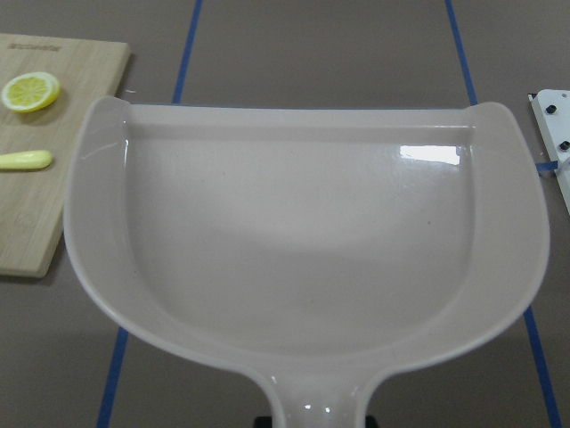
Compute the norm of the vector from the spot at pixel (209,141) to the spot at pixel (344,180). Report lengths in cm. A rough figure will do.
It comes to 8 centimeters.
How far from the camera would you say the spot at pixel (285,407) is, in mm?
143 millimeters from the camera.
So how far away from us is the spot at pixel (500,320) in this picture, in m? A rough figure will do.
The camera is 0.17 meters from the spot at pixel (500,320).
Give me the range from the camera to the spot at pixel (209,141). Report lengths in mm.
242 millimeters.
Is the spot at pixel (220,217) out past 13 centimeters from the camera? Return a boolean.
true
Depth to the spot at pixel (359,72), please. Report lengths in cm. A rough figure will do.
53 centimeters.
